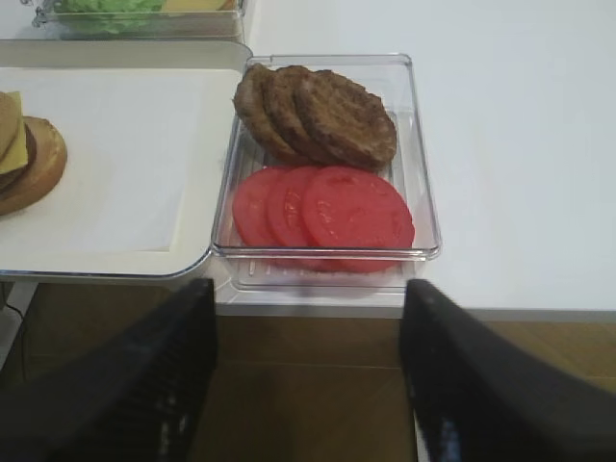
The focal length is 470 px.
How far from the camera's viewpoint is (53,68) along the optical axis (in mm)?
459

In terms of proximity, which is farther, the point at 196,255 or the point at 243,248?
the point at 196,255

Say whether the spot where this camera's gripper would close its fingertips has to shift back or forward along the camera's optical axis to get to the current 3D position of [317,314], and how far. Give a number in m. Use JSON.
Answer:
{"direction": "forward", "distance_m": 0.191}

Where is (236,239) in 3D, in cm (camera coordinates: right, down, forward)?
(-5.0, 1.5, 31.4)

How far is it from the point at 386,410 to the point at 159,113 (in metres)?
0.829

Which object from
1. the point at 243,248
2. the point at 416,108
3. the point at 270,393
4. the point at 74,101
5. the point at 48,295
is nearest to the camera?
the point at 243,248

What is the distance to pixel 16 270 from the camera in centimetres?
30.7

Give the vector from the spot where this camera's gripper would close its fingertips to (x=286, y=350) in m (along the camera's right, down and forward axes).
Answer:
(-0.056, 0.284, 0.962)

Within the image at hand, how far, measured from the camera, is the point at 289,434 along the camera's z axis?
981 millimetres

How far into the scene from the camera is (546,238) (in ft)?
1.121

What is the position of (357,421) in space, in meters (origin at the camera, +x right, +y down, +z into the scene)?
(0.098, 0.430, 0.994)

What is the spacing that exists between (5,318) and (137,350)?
50.52 inches

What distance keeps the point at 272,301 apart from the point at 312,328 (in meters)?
0.829

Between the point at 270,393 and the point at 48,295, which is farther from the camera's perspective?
the point at 48,295

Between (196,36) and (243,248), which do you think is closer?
(243,248)

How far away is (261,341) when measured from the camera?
1101 mm

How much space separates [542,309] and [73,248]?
324mm

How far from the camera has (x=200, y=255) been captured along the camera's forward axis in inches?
12.68

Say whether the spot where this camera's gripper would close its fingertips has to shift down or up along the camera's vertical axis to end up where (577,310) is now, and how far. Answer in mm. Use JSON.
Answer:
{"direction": "down", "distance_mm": 36}

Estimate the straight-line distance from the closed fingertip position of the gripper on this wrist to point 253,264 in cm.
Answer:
19.1

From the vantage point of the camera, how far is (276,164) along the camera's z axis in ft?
1.205

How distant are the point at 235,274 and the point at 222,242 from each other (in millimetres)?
28

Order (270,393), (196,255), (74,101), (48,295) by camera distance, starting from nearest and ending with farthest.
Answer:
(196,255)
(74,101)
(270,393)
(48,295)

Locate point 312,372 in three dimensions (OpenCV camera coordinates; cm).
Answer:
(0.4, 34.9, 105.8)

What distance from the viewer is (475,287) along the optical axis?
0.318m

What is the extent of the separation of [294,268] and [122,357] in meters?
0.237

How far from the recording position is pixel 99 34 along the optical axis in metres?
0.450
